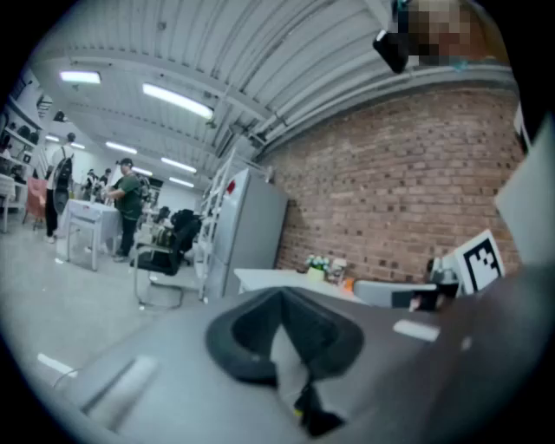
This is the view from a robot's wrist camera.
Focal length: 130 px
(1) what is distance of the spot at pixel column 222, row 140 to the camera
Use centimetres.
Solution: Roughly 232.8 cm from the viewpoint.
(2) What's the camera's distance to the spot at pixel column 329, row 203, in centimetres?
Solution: Estimated at 106.2 cm.
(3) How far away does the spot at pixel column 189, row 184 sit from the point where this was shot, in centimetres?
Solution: It's 445.8 cm away.
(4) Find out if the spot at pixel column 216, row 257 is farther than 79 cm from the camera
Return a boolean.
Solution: true
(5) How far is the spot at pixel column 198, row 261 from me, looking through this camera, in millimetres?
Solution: It's 2136 mm away.
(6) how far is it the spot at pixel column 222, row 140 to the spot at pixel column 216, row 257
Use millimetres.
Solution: Close to 2397 mm.
